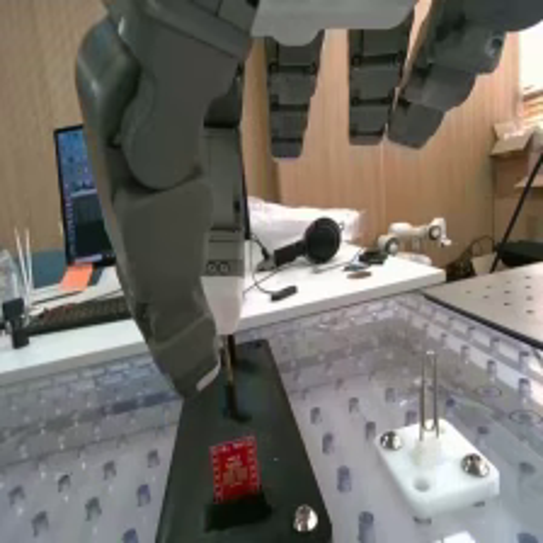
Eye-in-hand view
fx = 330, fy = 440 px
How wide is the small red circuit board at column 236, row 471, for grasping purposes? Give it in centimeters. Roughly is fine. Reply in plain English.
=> The span of the small red circuit board at column 236, row 471 from edge to edge is 2 centimetres.
